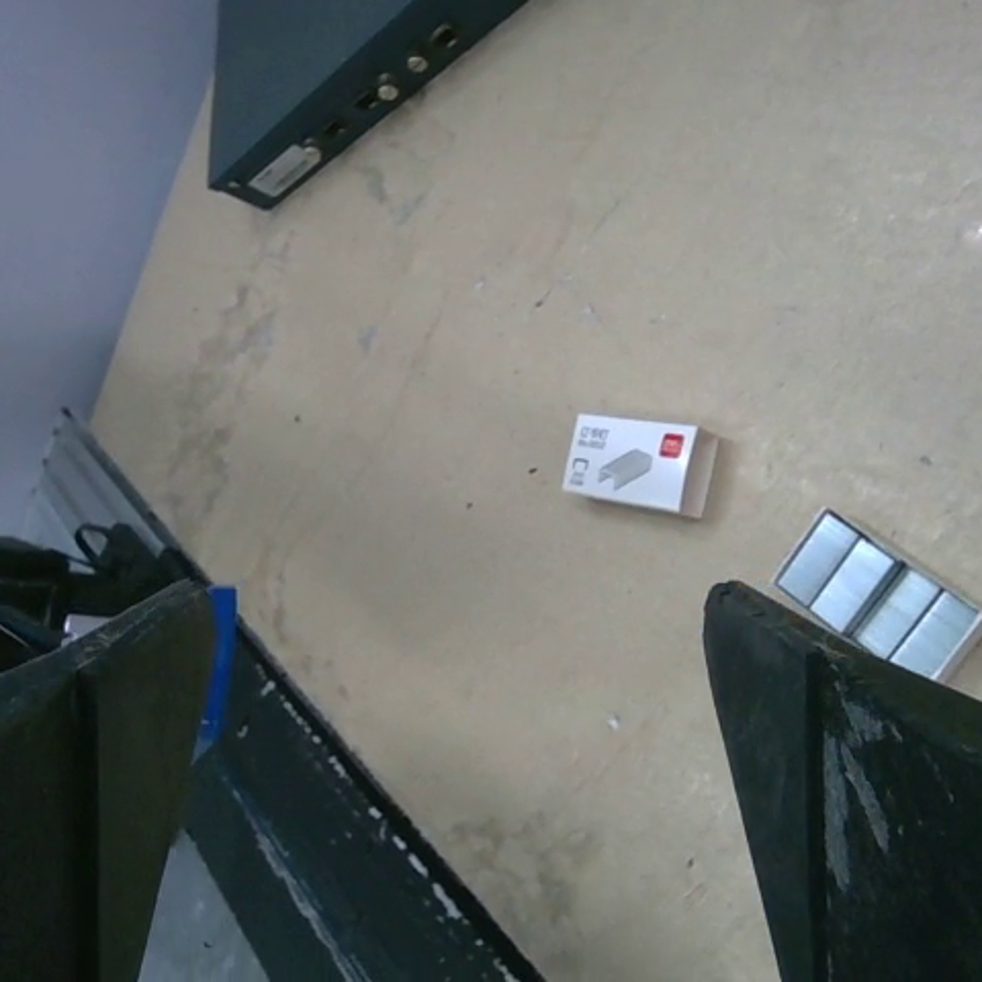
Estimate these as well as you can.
The Euclidean distance from the gripper fingertips to the staples at column 882, row 596 is 0.16 m.
With the gripper as reference, the small white box at column 641, row 463 sits to the right.
Ignoring sideways offset, the small white box at column 641, row 463 is ahead of the fingertips along the approach axis by 0.13 m.
